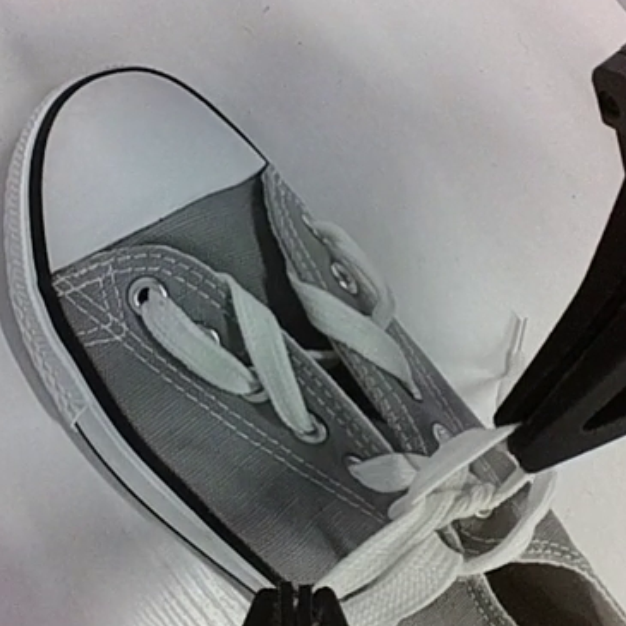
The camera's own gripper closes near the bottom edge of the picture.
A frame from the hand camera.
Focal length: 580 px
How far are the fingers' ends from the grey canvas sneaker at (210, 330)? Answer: Around 6.5 centimetres.
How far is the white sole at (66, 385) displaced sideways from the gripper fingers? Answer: Left by 5.9 centimetres.
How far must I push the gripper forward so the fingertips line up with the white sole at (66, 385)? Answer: Around 5.3 centimetres.
